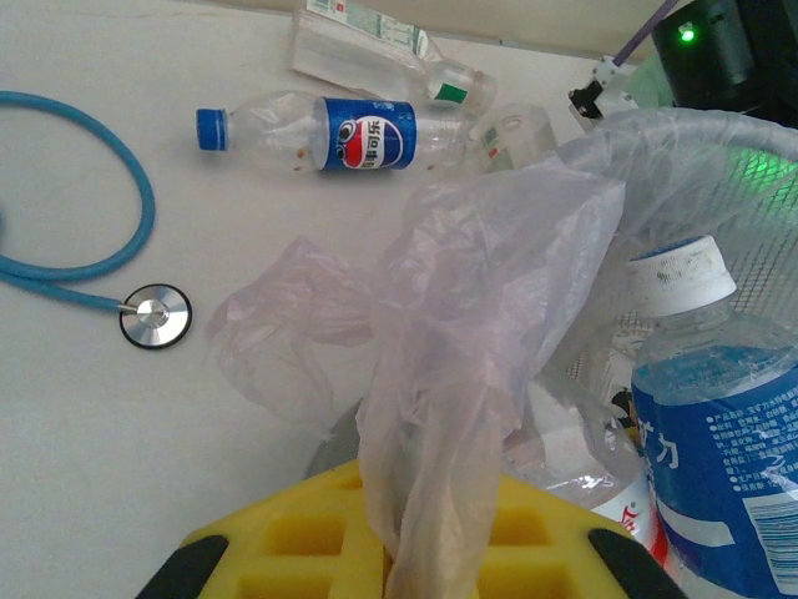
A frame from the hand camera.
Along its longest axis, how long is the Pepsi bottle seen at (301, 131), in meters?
0.227
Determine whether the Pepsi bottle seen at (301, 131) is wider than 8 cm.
No.
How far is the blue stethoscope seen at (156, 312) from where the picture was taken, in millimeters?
332
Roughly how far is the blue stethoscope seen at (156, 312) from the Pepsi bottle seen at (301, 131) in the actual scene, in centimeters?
17.0
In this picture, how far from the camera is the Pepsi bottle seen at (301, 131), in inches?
14.8
